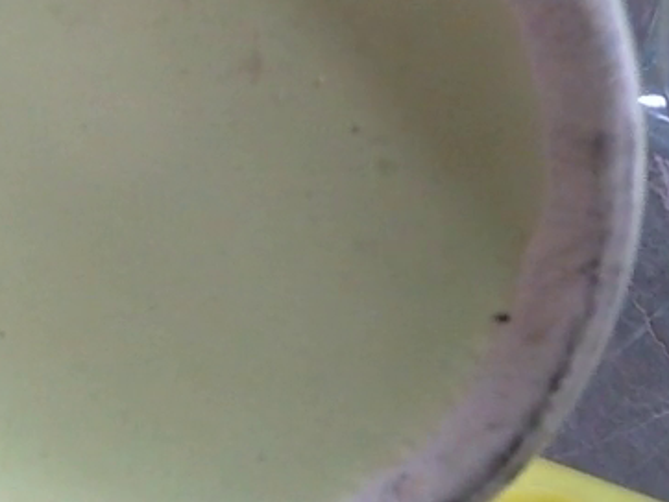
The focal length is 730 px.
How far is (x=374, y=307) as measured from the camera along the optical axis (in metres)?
0.042

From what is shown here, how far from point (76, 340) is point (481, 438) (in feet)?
0.082

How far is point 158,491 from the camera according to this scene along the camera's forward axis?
0.155 ft

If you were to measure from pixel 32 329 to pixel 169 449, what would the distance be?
0.011m

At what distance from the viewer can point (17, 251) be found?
42 mm

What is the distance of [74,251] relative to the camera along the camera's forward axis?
42 millimetres

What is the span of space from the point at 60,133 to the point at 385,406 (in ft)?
0.082

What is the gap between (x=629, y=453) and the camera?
0.161 m

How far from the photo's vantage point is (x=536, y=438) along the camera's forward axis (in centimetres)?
4.5

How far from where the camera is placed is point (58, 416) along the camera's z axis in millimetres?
46

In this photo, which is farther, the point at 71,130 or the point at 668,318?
the point at 668,318

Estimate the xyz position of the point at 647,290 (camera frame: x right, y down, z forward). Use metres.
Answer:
(0.061, 0.007, 0.151)

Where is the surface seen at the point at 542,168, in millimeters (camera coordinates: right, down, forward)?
(11, -4, 40)

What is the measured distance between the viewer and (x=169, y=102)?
39 mm

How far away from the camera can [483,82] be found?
0.038 meters

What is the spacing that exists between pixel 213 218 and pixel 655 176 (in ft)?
0.405

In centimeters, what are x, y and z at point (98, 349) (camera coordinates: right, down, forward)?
(-1.4, 0.6, 4.4)

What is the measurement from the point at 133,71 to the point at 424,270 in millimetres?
20

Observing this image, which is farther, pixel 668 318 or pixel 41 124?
pixel 668 318

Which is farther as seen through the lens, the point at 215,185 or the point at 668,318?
the point at 668,318
